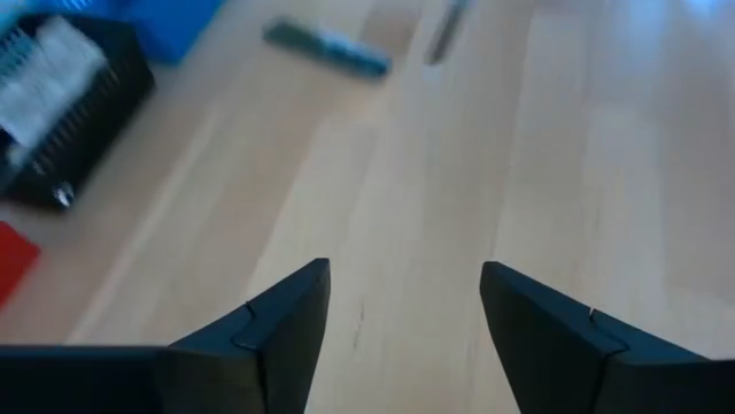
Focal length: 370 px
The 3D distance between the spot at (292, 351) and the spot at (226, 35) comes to thirty-five centimetres.
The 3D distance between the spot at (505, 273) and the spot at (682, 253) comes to nineteen centimetres.
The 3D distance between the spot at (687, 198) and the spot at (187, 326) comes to thirty-two centimetres.
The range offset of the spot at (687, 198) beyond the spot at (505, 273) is thirteen centimetres.
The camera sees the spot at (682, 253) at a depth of twenty-one centimetres.
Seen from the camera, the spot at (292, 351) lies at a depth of seven centimetres.
